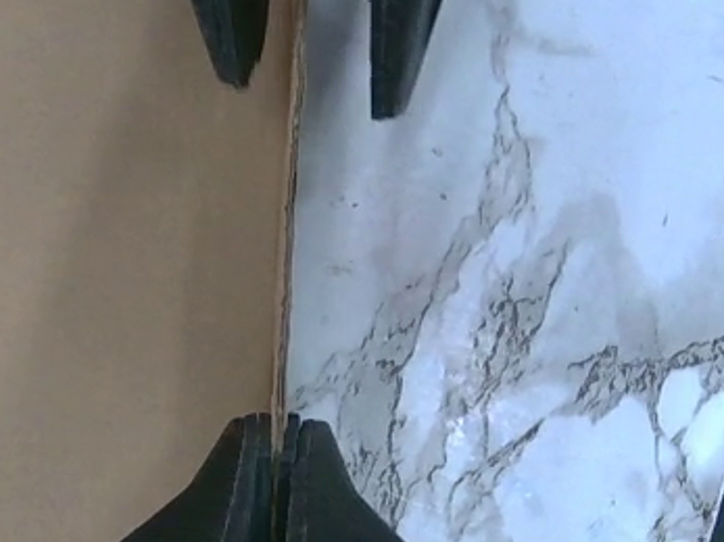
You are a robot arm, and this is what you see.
By my estimate, the point at <393, 365> is 18.8 cm from the camera.
The distance of the point at <393, 365> from the point at <282, 80> is about 7.2 cm.
The depth at the point at <192, 384> is 17.8 cm.
The point at <483, 261> sits 19.8 cm from the camera.
Of the point at <207, 534> and the point at <282, 80>, the one in front from the camera's view is the point at <207, 534>.
The camera is separated from the point at <670, 124> by 21.4 cm.
